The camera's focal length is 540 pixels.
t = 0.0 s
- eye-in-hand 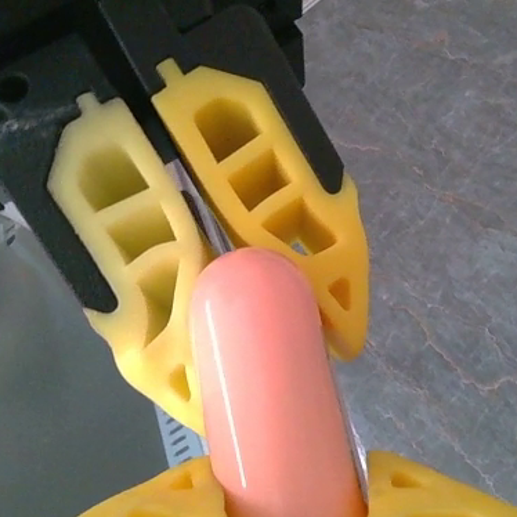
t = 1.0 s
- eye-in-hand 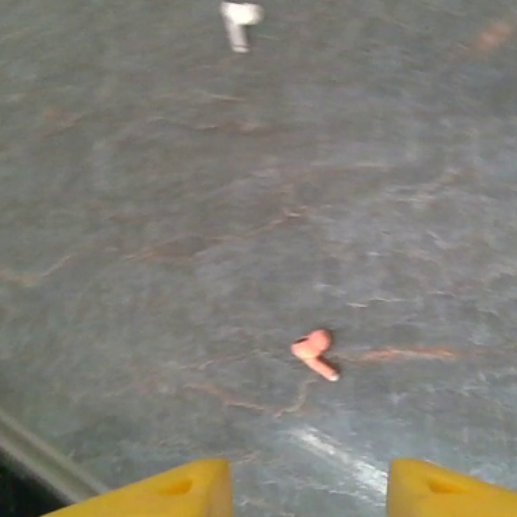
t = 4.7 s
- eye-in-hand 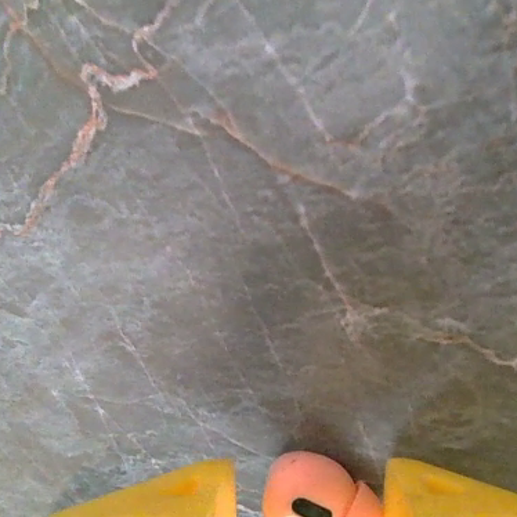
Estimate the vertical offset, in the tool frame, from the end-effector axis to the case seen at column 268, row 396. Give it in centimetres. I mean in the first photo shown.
up: 2.3 centimetres
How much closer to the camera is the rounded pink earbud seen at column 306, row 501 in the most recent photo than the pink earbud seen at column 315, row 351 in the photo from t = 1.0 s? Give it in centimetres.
23.0 centimetres
